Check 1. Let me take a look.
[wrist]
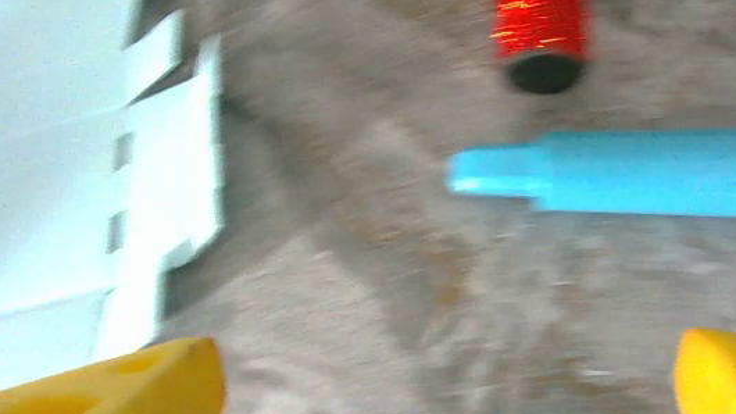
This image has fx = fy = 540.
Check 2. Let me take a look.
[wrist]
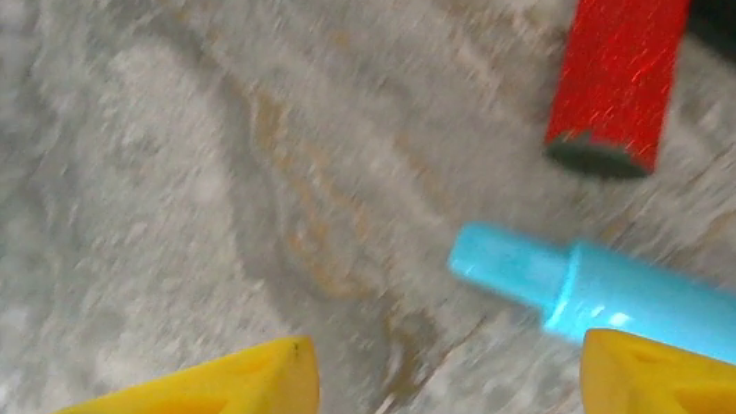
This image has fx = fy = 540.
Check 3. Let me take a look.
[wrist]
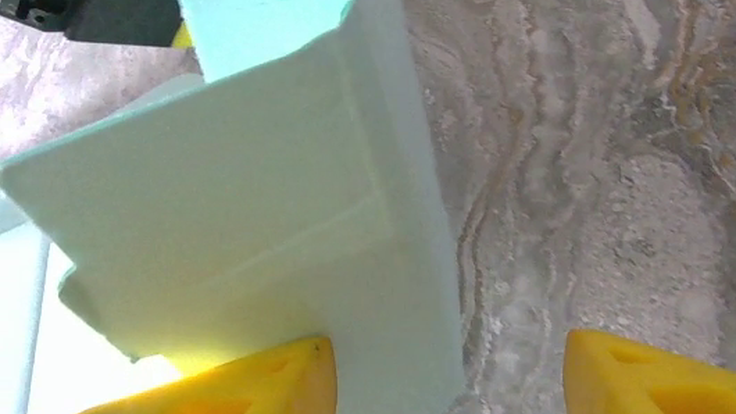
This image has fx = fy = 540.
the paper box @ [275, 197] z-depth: 7.5 centimetres.
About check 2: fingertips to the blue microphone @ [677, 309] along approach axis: 6.1 centimetres.
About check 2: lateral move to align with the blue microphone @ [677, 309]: Right: 7.2 centimetres.
